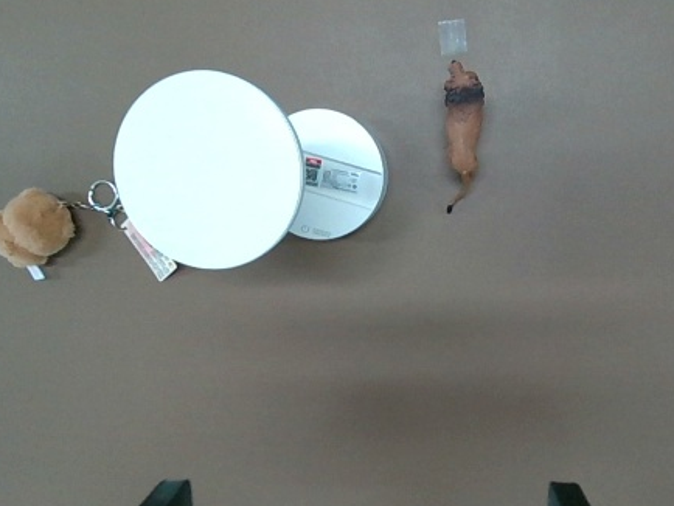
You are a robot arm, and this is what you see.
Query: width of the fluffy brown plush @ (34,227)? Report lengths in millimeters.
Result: 75
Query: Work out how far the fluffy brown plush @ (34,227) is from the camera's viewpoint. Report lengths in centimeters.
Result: 56.5
